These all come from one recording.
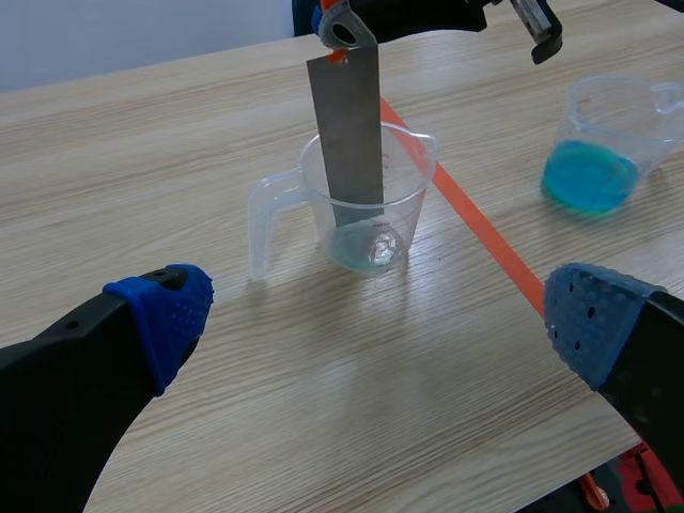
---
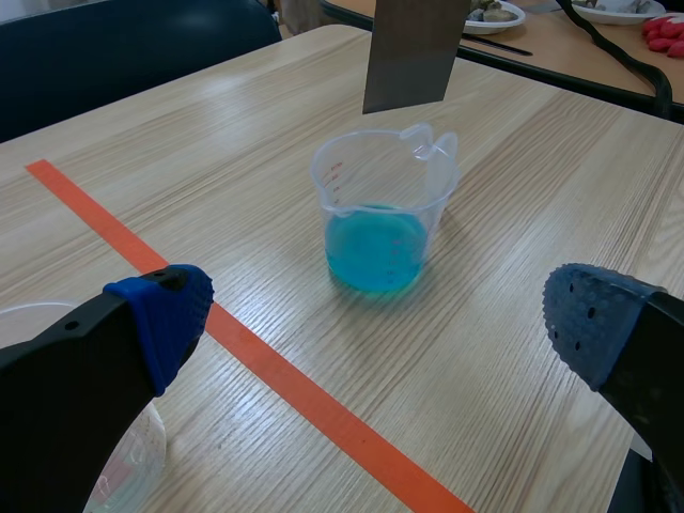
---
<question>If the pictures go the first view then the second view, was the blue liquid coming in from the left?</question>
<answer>No</answer>
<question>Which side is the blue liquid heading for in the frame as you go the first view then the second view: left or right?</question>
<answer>Left</answer>
